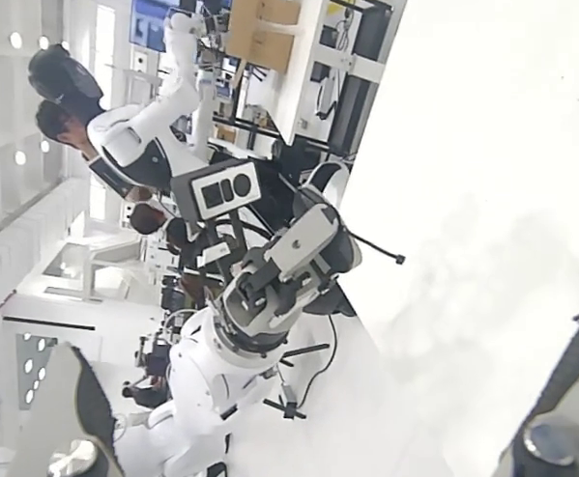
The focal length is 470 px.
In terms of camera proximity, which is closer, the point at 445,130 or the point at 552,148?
the point at 552,148

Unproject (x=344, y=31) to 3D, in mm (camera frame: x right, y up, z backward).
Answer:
(381, 1237, -2977)

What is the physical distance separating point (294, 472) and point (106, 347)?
3.454m

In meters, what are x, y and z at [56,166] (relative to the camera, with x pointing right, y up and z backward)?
(-2.911, 0.843, -6.022)

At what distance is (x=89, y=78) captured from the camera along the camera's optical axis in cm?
184.9

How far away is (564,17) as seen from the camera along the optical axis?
1.077 ft

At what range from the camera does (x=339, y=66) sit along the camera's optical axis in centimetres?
160.5

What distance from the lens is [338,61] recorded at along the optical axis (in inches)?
62.64

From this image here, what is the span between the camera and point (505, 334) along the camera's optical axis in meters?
0.297

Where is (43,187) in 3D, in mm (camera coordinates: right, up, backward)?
(-3106, 579, -6015)

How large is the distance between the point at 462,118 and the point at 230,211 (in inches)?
9.14

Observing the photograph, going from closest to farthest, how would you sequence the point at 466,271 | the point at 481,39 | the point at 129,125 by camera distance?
the point at 466,271 < the point at 481,39 < the point at 129,125

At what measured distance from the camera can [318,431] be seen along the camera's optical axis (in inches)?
93.12

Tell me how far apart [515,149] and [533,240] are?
0.080 m

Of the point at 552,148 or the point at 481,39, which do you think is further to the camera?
the point at 481,39

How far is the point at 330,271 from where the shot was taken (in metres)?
0.286

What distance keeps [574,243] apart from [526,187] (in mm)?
67

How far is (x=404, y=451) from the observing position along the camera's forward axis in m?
1.508

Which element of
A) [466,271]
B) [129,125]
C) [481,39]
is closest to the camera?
[466,271]

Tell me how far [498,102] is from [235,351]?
30.2cm

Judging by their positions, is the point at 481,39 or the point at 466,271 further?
the point at 481,39

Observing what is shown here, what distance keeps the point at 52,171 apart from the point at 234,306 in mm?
6481

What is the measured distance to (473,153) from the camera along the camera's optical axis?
0.392 metres
